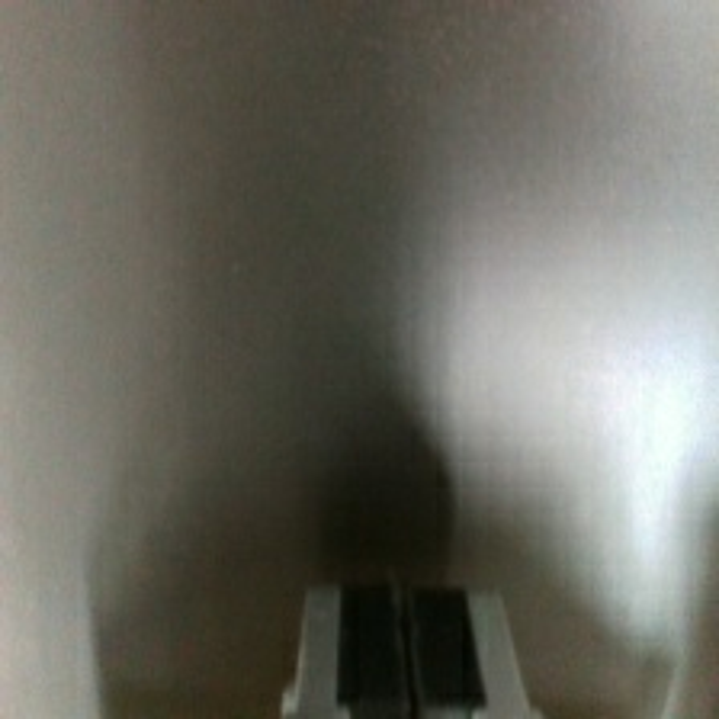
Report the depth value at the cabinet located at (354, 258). 7.3 centimetres.
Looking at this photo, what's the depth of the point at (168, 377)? 7.7 centimetres.
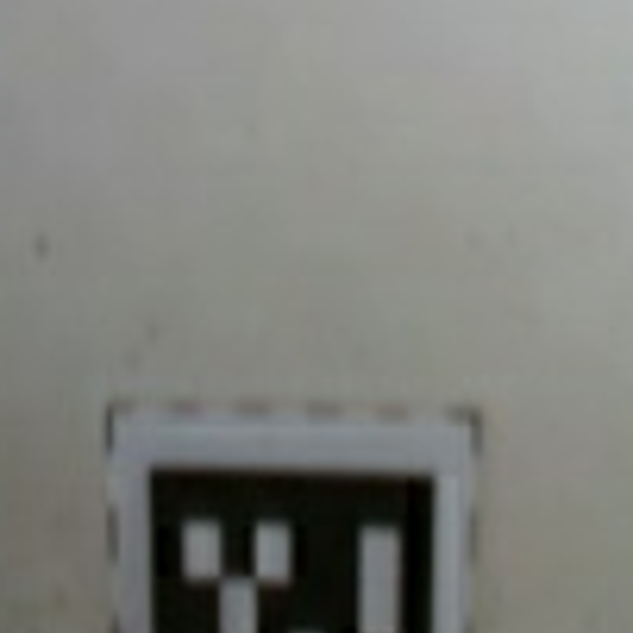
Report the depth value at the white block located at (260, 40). 6.8 centimetres.
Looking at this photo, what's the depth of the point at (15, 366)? 7.1 centimetres.
